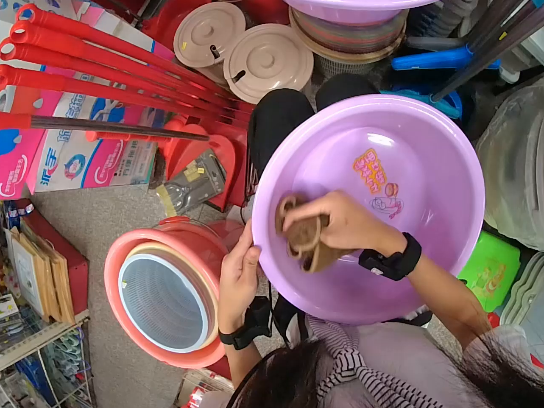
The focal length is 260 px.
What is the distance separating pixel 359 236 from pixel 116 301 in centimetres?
56.7

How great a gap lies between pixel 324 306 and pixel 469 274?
1.522 feet

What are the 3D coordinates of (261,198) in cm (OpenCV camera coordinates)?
(-1.3, -0.6, 31.0)

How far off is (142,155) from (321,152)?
27.43 inches

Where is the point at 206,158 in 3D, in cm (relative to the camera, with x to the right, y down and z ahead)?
(-22.0, -15.0, 84.0)

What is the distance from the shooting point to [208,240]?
1.911 ft

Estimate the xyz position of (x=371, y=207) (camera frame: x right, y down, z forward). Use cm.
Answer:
(16.5, 0.7, 40.9)

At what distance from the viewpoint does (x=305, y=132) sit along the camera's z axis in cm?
27.8

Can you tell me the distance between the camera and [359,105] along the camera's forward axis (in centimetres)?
26.2

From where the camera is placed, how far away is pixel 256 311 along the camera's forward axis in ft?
1.212

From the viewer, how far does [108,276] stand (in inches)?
20.47

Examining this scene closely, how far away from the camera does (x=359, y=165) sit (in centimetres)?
39.1

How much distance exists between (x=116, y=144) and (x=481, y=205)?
0.836 meters

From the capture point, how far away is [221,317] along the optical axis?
0.331m

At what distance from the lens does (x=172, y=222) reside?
602 millimetres

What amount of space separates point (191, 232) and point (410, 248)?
47.2 cm

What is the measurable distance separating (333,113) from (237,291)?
247mm

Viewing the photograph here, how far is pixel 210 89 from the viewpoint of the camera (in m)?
0.649
